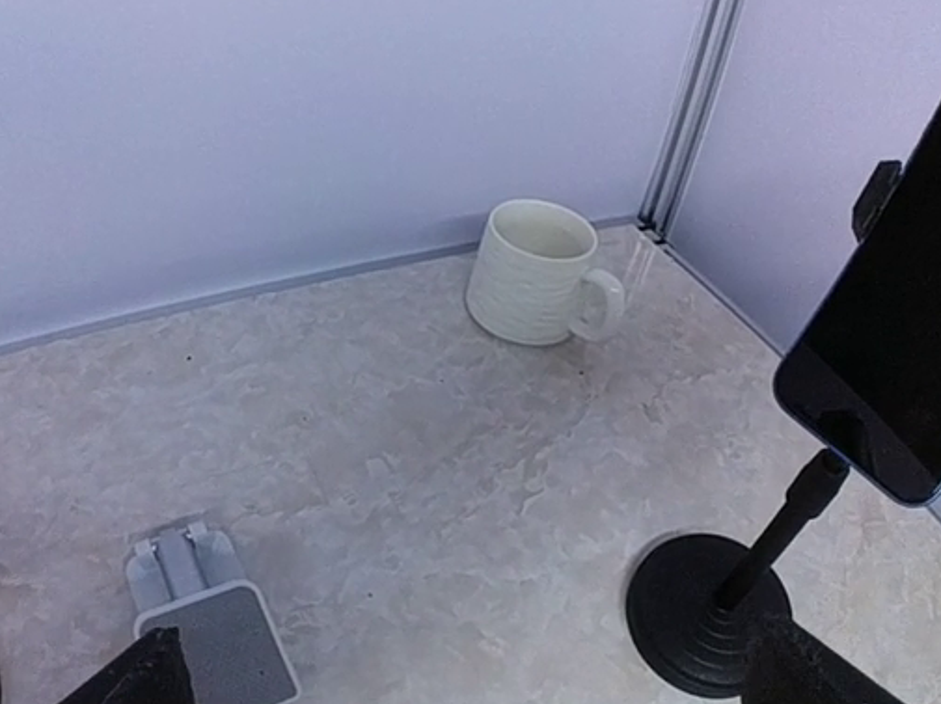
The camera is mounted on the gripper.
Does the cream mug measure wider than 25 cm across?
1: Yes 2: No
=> 2
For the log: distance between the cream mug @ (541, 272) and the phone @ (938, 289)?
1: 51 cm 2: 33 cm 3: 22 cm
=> 2
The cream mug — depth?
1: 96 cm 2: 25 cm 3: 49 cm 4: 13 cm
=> 3
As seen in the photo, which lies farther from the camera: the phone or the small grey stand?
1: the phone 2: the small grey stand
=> 2
